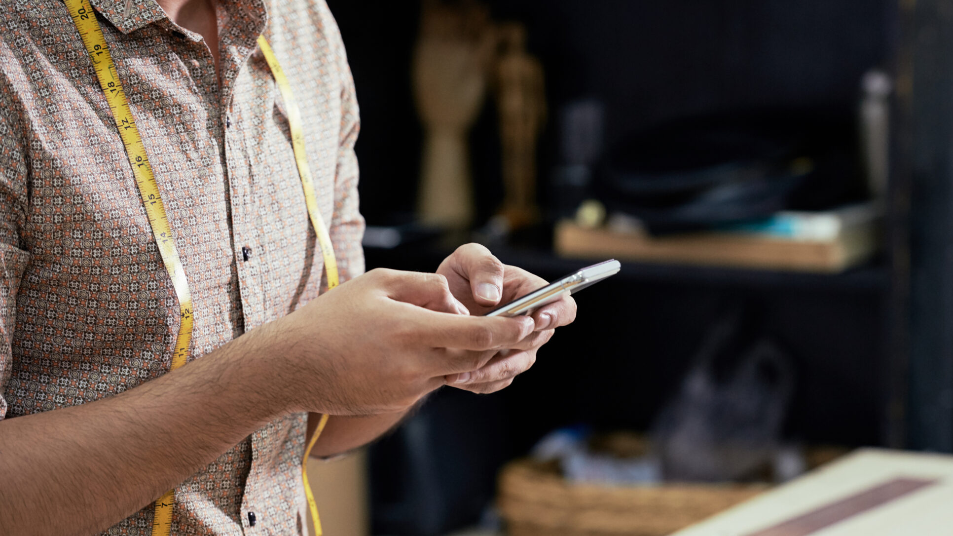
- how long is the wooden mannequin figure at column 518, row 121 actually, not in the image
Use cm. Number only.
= 26
